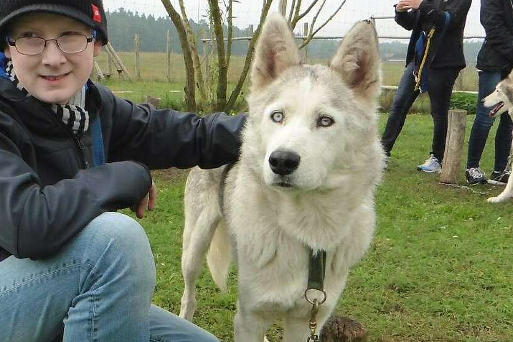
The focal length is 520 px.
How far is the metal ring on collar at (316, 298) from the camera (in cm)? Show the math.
Edges: (304, 297), (326, 297)
Physical size ≈ 8.5 cm
Size in the image = 326 - 304 = 22 px
Distance from the camera = focal length · physical size / size in the image = 520 · 8.5 / 22 = 200.9 cm
